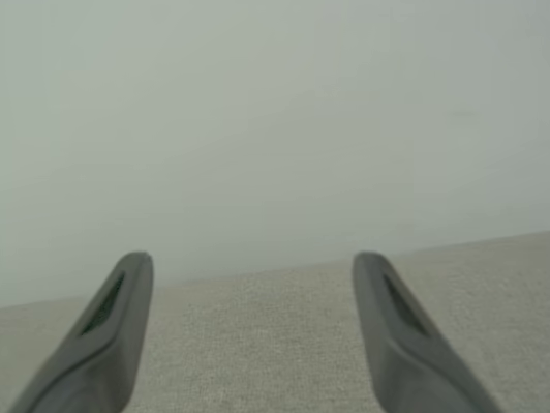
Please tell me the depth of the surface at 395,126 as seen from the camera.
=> 589 millimetres
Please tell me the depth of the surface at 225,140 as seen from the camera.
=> 604 millimetres
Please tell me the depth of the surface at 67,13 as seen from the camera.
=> 564 millimetres
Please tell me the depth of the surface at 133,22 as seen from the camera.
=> 563 millimetres
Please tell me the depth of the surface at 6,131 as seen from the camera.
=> 616 millimetres
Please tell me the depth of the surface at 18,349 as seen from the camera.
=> 396 millimetres
